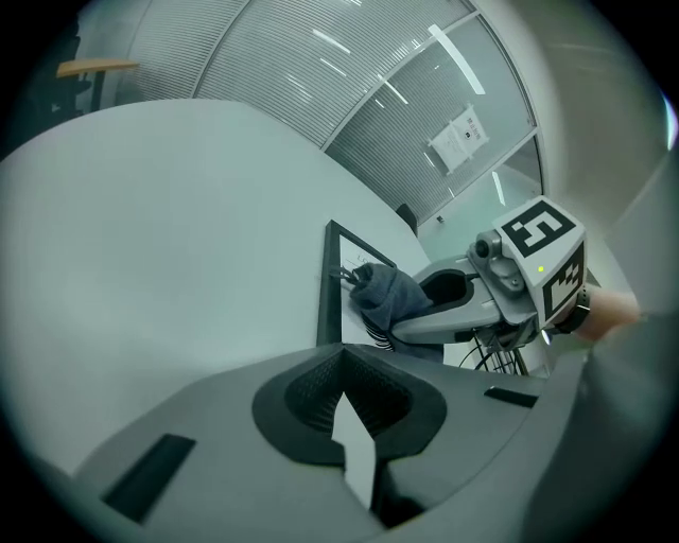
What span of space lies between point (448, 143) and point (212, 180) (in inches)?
58.51

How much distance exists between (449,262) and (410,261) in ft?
0.872

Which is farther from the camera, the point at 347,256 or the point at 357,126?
the point at 357,126

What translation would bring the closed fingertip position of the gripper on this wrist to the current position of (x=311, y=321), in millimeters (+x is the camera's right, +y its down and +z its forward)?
(-31, -13, 11)

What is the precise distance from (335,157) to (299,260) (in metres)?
1.146

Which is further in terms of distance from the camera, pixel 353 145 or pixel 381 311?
pixel 353 145

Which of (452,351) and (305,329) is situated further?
(452,351)

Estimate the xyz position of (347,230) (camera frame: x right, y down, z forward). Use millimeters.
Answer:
(10, -60, 237)

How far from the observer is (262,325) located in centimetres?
9.4

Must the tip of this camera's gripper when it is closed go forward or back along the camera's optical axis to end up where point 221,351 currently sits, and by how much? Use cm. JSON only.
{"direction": "back", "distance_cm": 4.0}

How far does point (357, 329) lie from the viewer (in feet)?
0.469

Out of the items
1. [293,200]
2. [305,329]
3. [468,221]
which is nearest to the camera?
[305,329]

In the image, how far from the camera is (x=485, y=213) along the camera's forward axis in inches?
65.47

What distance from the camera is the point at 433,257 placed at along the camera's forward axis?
2197mm

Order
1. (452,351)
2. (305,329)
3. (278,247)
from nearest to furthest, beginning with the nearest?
1. (305,329)
2. (278,247)
3. (452,351)

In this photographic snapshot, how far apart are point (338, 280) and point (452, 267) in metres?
0.123

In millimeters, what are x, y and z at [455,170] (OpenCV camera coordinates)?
(959, -838, 1041)

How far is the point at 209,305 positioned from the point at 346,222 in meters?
0.241

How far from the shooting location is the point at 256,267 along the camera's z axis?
0.114 metres

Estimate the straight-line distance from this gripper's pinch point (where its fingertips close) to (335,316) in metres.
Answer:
0.030

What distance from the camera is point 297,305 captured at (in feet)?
0.395

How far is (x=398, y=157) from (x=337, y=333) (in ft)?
4.292

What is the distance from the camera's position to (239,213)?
0.427 feet

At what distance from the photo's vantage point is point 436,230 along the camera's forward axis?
2.177 metres

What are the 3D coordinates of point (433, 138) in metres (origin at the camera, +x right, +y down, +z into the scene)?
(0.671, -0.960, 0.871)

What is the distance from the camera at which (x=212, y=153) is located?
146 millimetres

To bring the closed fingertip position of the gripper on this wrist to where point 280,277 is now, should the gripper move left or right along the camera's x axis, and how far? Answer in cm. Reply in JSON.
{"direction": "left", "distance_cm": 5.7}
